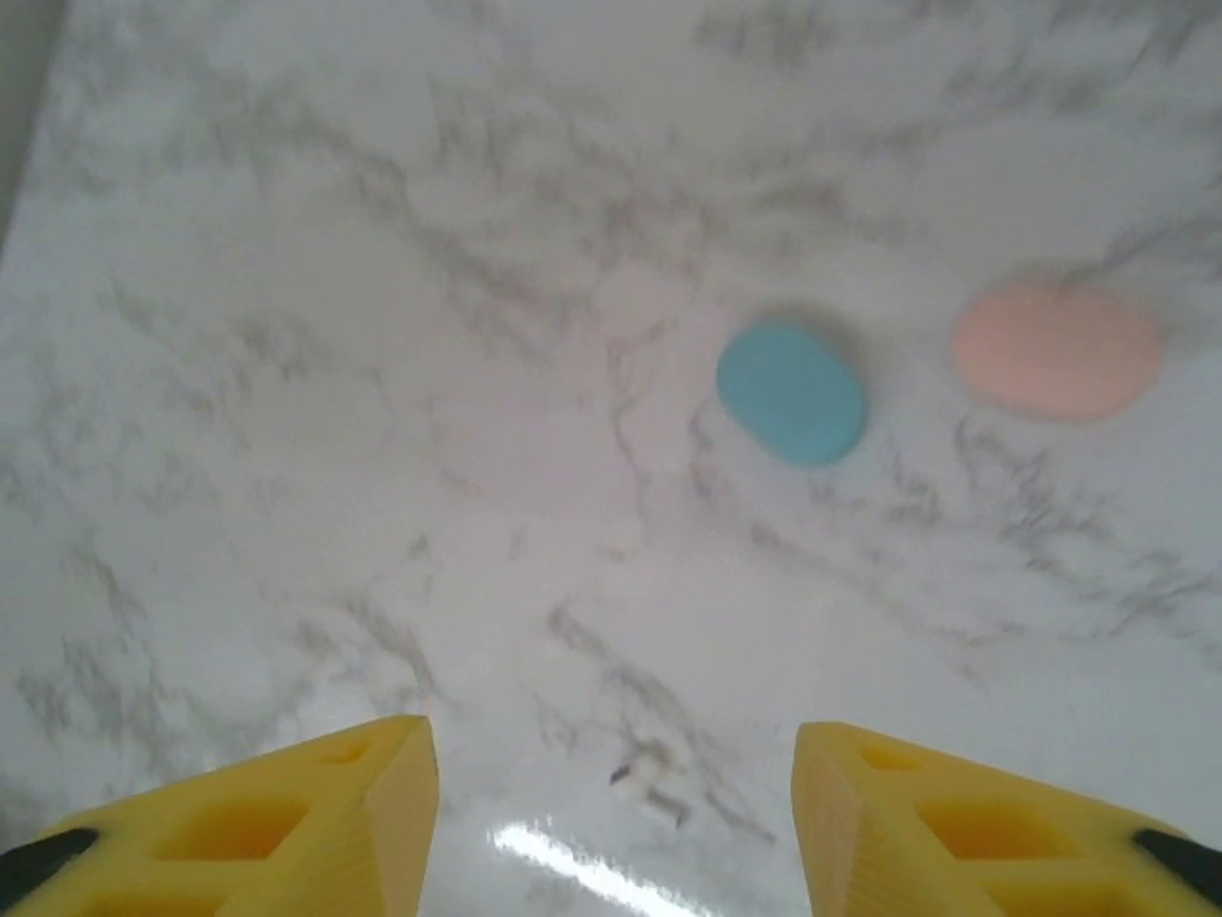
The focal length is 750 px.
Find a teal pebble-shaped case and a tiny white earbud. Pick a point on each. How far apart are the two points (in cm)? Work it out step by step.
Teal pebble-shaped case: pixel (791, 392), depth ≈ 27.4 cm
Tiny white earbud: pixel (650, 780), depth ≈ 30.1 cm
Offset in the image plane ≈ 16.2 cm
Depth offset = 30.1 - 27.4 = 2.7 cm
Total distance = sqrt(offset in the image plane^2 + depth offset^2) = sqrt(16.2^2 + 2.7^2) = 16.4 cm
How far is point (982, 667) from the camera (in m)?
0.26
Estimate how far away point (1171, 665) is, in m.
0.23
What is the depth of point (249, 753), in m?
0.40
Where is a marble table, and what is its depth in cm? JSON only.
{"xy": [285, 384], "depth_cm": 42.2}
